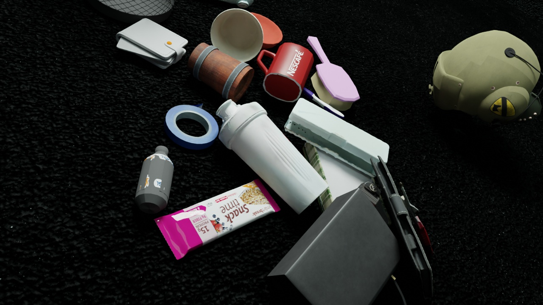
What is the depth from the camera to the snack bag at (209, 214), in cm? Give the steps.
Edge pixels: (166, 241), (268, 191)
Physical size parallel to the image plane ≈ 17.5 cm
Size in pixels = √((268 - 166)² + (241 - 191)²) = 114 px
Focal length ≈ 390 px
Depth = focal length × physical size / size in pixels = 390 × 17.5 / 114 = 59.9 cm
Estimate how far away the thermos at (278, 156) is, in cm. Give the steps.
Edge pixels: (221, 104), (316, 198)
Physical size parallel to the image plane ≈ 23.1 cm
Size in pixels = √((316 - 221)² + (198 - 104)²) = 134 px
Depth = focal length × physical size / size in pixels = 390 × 23.1 / 134 = 67.2 cm
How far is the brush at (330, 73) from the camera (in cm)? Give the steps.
Edge pixels: (307, 39), (358, 99)
Physical size parallel to the image plane ≈ 19.5 cm
Size in pixels = √((358 - 307)² + (99 - 39)²) = 79 px
Depth = focal length × physical size / size in pixels = 390 × 19.5 / 79 = 96.3 cm
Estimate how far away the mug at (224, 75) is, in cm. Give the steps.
Edge pixels: (189, 56), (248, 87)
Physical size parallel to the image plane ≈ 13.3 cm
Size in pixels = √((248 - 189)² + (87 - 56)²) = 67 px
Depth = focal length × physical size / size in pixels = 390 × 13.3 / 67 = 77.4 cm
